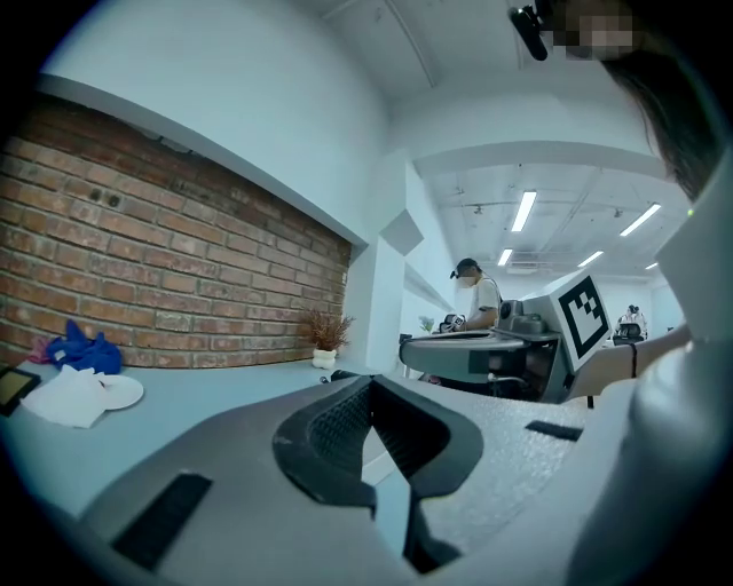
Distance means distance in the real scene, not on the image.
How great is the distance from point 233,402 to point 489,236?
4.868 metres

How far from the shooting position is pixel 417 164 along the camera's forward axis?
43.87 inches

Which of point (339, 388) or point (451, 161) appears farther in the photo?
point (451, 161)

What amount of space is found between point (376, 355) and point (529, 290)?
5978 millimetres

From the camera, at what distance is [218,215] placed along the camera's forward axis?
1.482 ft

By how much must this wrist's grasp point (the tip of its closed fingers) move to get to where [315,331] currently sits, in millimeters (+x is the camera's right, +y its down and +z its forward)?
(-225, 109, 576)

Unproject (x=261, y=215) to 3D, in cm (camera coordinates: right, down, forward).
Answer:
(-42.2, -30.4, 59.1)

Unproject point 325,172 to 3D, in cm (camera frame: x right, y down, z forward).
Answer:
(-19.3, -55.0, 68.7)

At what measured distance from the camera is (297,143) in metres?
0.541

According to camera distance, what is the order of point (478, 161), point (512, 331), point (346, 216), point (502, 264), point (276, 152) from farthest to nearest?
point (502, 264), point (478, 161), point (346, 216), point (276, 152), point (512, 331)

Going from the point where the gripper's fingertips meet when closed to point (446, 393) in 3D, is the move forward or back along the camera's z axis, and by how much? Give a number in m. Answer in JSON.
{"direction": "back", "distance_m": 0.039}

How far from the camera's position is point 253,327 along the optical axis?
1.910 feet

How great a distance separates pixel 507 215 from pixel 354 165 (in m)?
3.526

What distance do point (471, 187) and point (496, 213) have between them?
0.970 m

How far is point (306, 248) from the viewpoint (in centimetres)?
78.9

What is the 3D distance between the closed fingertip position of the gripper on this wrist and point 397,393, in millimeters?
31

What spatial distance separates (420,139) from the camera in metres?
1.062

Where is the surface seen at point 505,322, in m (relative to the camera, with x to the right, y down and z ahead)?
(0.142, 0.031, 0.150)

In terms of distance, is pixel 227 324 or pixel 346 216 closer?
pixel 227 324

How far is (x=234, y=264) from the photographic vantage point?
517 mm

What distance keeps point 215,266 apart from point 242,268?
9.5 centimetres

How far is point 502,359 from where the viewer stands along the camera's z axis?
108 mm

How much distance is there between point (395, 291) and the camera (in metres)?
1.171

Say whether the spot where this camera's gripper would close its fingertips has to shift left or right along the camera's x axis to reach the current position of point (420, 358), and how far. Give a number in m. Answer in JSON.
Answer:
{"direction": "right", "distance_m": 0.037}

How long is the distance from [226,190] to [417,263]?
165.6 centimetres

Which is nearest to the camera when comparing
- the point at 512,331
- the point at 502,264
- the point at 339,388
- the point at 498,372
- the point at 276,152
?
the point at 339,388

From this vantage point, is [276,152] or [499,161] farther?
[499,161]
